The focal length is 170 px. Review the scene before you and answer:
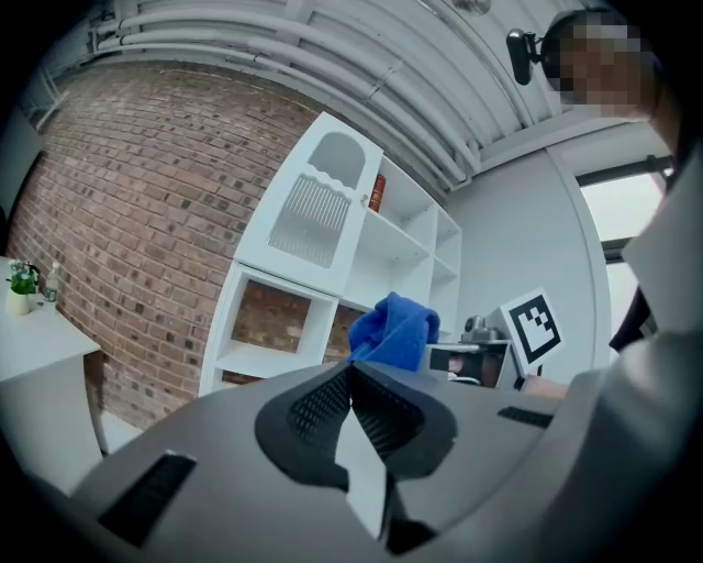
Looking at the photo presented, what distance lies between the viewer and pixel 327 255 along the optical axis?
461 millimetres

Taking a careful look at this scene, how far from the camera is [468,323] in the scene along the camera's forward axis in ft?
0.58

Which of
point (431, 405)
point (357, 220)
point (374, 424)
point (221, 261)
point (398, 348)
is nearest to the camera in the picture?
point (431, 405)

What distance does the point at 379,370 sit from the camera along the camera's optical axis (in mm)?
89

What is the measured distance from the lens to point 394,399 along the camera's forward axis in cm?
6.6

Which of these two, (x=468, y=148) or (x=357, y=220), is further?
(x=468, y=148)

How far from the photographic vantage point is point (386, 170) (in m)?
0.69

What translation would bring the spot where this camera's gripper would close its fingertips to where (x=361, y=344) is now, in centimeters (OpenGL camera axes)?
(0.4, -1.7, -6.6)

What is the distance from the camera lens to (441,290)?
35.81 inches

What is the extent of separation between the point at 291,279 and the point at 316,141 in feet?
1.55

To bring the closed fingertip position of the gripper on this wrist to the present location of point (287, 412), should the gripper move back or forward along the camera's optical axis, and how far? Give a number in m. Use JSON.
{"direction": "back", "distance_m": 0.060}

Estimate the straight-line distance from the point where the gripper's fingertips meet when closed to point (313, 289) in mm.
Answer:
354

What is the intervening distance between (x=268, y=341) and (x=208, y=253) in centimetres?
44.2

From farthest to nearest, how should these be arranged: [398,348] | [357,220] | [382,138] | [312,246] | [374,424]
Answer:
1. [382,138]
2. [357,220]
3. [312,246]
4. [398,348]
5. [374,424]

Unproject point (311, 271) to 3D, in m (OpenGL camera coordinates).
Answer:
(-0.104, 0.026, -0.428)

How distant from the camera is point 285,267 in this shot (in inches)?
15.56

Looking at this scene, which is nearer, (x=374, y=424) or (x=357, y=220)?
(x=374, y=424)

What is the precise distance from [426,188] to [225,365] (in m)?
1.74

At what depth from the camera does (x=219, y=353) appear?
0.33 metres

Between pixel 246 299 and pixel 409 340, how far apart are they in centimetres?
68.2

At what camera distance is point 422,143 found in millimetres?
1001

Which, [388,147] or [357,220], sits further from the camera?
[388,147]

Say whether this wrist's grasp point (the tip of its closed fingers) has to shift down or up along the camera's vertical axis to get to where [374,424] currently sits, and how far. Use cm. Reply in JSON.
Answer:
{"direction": "down", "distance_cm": 3.3}

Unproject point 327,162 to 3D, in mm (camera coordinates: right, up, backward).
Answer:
(-77, 393, -479)

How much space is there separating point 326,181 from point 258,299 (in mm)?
519

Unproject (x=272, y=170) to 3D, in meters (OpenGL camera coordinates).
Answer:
(-0.383, 0.540, -0.685)

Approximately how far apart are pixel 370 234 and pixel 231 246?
0.59 meters
